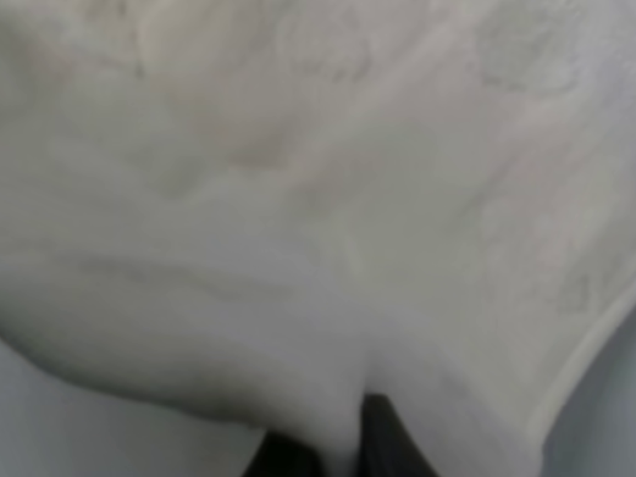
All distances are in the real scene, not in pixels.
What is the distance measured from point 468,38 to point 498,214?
53 mm

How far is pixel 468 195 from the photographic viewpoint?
22.1cm

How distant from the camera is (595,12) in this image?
0.224 metres

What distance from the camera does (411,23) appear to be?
221mm

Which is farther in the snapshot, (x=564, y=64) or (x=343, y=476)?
(x=564, y=64)

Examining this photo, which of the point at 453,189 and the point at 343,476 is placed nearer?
the point at 343,476

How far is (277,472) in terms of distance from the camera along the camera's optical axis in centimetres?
9.2

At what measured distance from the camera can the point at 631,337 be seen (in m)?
0.220

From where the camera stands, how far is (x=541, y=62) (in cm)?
22.3

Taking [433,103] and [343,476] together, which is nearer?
[343,476]

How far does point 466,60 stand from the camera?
0.222m

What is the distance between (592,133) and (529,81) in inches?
0.96

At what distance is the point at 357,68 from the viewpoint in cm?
22.0

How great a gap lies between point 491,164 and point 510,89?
0.023 meters

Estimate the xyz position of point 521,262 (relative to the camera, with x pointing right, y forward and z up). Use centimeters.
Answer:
(6.0, 22.0, -0.7)

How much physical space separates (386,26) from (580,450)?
13.6cm

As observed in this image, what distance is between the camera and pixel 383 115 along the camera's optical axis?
220mm

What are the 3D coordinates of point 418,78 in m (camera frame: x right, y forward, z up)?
(0.030, 0.221, 0.047)

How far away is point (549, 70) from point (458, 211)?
5.0 centimetres

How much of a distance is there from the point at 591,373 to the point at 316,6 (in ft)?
0.440

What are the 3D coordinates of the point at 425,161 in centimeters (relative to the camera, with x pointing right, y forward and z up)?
(3.2, 22.1, 2.3)
